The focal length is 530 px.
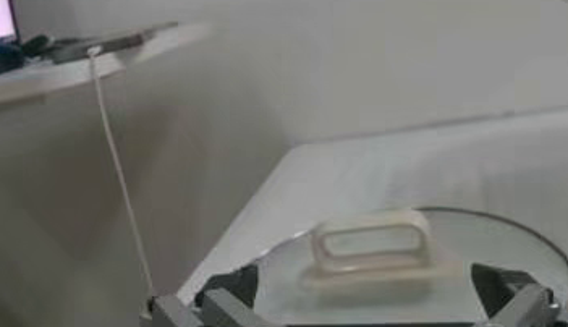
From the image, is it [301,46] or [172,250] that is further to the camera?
[172,250]

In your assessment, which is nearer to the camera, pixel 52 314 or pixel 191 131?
pixel 191 131

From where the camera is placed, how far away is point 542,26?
0.672 meters

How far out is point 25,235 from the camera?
3.482 feet

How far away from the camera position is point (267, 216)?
59.8 cm

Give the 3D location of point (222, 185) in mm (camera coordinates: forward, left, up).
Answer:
(905, 100, -36)

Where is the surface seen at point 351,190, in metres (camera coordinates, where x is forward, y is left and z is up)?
(0.610, -0.079, -0.030)

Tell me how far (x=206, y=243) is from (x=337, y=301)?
0.572 m

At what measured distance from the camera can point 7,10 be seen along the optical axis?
30.37 inches

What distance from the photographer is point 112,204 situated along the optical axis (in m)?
0.978

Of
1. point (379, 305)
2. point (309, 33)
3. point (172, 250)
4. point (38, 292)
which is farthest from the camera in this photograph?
point (38, 292)

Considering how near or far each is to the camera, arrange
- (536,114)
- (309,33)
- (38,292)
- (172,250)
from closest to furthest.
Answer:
(536,114) < (309,33) < (172,250) < (38,292)

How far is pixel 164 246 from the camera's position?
0.984m

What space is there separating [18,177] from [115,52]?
25.08 inches

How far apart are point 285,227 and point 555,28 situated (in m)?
0.449

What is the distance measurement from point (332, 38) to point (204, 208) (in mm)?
369

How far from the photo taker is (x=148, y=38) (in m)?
0.555

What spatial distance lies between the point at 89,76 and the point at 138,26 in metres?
0.418

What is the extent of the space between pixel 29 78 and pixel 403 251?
323mm

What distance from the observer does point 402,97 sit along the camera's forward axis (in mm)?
764

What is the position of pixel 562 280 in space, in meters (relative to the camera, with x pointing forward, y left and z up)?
(0.364, -0.200, -0.084)

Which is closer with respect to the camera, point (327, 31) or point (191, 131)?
point (327, 31)

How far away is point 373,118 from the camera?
0.789 metres
